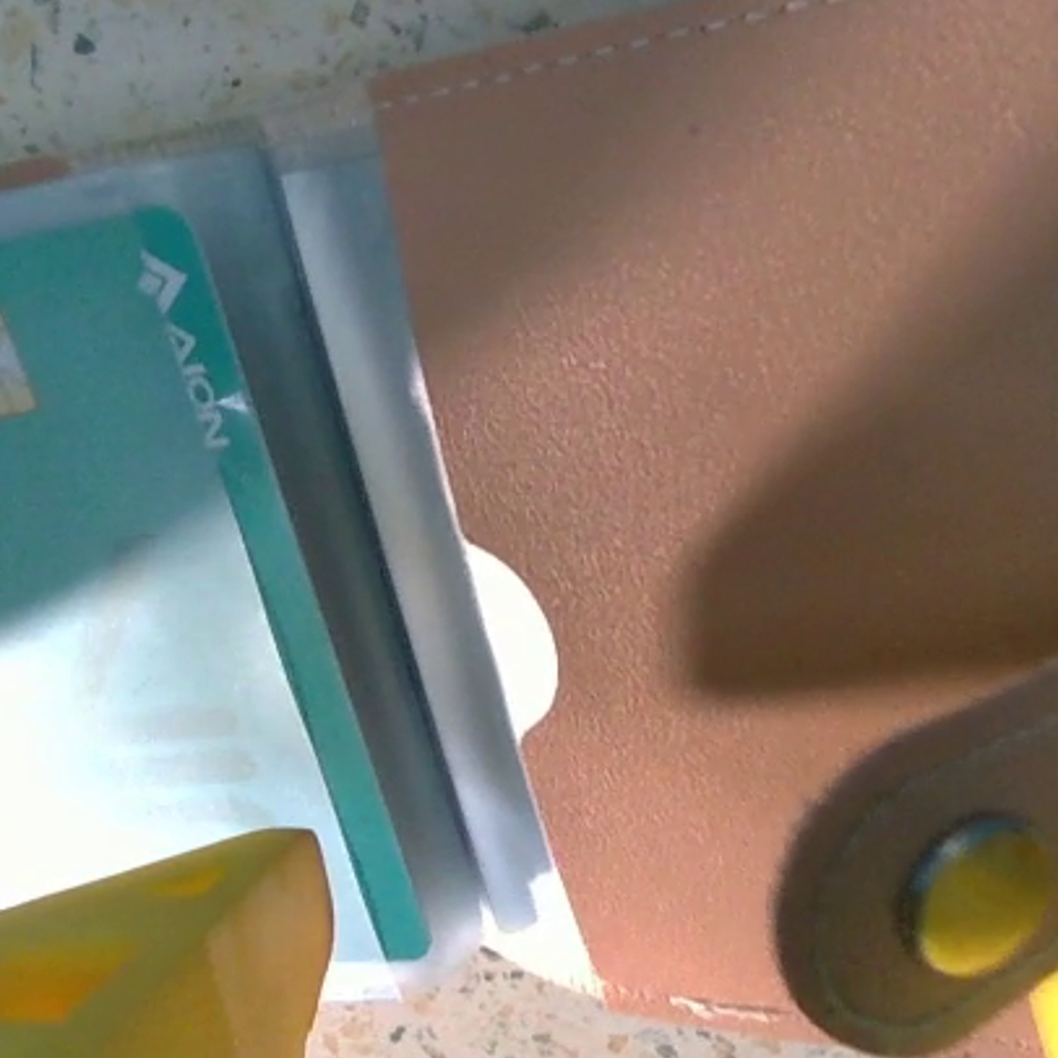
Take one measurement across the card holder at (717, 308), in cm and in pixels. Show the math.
Real size ~ 8.8 cm
Edges: (476, 57), (708, 1025)
Size in pixels = sqrt((708 - 476)**2 + (1025 - 57)**2) = 995 px
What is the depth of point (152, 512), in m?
0.10
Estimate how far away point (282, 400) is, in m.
0.10
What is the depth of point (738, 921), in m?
0.09
